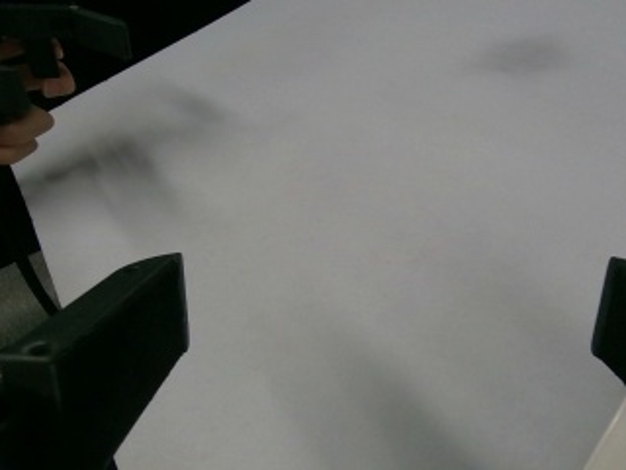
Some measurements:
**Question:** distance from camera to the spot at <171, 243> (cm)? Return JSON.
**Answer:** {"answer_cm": 28.3}

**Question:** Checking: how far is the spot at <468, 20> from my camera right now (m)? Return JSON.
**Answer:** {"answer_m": 0.347}

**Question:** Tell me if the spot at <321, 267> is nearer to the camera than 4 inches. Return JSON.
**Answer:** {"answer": false}

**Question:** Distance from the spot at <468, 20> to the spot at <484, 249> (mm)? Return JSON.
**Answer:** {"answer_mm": 244}

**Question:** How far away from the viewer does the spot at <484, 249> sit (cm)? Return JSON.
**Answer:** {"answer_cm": 19.8}

